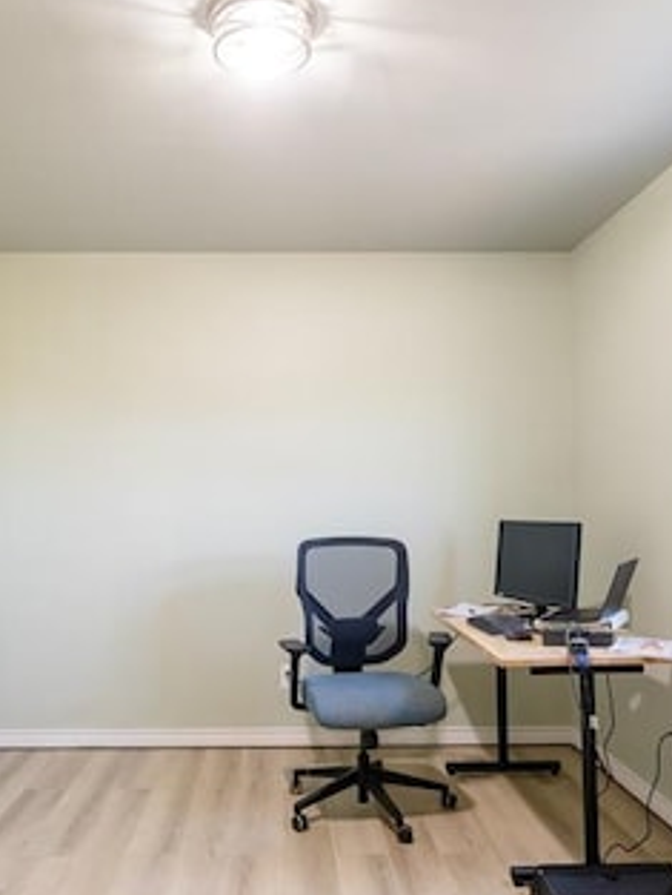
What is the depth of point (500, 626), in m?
2.834
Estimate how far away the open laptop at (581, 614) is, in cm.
275.1
